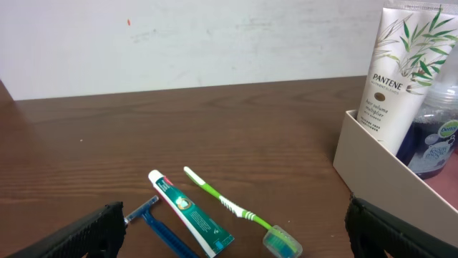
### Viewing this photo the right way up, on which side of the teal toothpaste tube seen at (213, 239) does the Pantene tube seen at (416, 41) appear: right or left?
right

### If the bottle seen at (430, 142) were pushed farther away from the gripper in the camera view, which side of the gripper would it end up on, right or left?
right

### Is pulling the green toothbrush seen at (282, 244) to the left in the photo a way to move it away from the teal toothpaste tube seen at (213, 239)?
no

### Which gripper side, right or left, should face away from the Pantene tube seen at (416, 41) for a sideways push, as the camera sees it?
left

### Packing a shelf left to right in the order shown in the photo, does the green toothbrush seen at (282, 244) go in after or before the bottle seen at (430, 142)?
before

